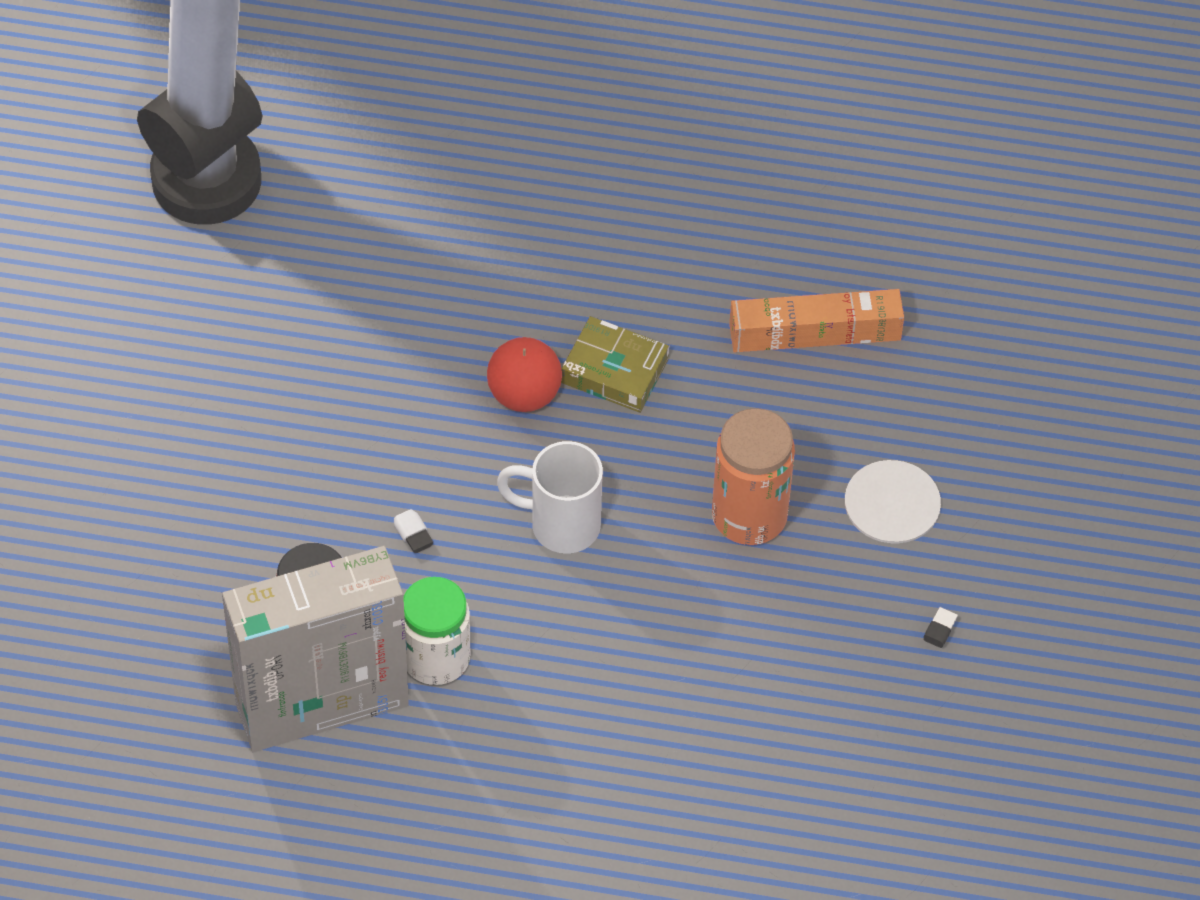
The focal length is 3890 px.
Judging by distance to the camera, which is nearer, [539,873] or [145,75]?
[539,873]

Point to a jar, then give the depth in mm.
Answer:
(753, 476), 3790 mm

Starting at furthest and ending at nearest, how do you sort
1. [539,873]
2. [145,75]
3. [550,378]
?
[145,75], [550,378], [539,873]

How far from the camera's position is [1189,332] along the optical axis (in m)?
4.05

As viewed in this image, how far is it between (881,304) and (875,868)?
0.63 metres

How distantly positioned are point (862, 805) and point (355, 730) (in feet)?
1.63

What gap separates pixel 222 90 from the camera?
12.931ft

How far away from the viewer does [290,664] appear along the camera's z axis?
3.65 meters

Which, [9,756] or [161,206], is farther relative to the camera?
[161,206]

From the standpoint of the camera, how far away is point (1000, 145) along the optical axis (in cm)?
417.6

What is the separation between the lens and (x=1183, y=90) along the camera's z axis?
422.1 centimetres

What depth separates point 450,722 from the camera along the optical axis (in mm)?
3781

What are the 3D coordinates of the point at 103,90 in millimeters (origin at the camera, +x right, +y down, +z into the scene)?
(-535, -388, 4194)

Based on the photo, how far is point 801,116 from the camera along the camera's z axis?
419.2 cm

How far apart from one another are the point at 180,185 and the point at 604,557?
0.62 meters

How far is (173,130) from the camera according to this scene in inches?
156.67

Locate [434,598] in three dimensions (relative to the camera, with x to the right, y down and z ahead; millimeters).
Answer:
(-159, 143, 3735)

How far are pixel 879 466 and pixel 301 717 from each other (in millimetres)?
654
